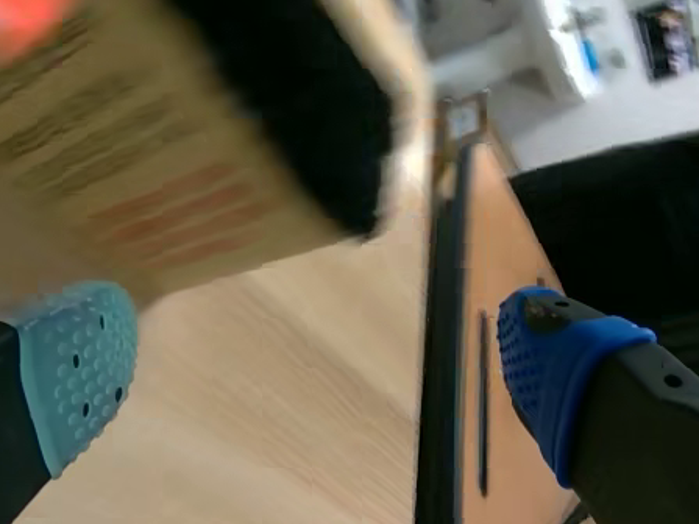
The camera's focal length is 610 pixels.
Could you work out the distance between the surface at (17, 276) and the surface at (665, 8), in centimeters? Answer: roughly 259.6 cm
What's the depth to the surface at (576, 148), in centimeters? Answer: roughly 242.1 cm
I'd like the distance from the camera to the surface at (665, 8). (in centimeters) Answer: roughly 225.7 cm
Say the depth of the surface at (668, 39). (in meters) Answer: roughly 2.284 m
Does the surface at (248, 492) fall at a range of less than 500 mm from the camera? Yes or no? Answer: yes
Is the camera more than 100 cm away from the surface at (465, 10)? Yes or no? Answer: yes
